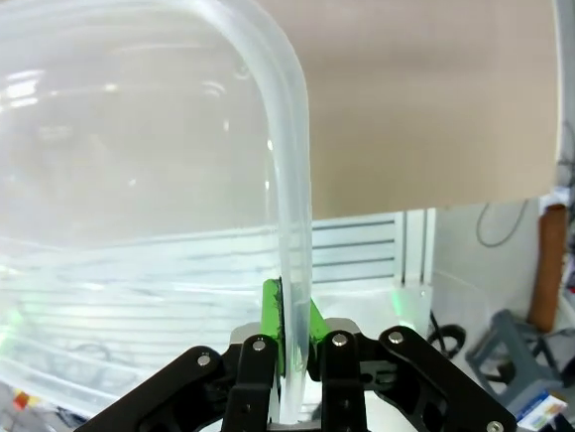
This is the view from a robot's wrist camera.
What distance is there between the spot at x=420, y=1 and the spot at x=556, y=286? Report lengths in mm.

About 1603 millimetres.

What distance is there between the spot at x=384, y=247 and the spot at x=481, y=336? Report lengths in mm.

About 1359 millimetres.

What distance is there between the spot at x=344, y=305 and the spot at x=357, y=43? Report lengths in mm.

About 381 millimetres.

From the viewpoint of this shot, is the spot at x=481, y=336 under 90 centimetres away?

No.

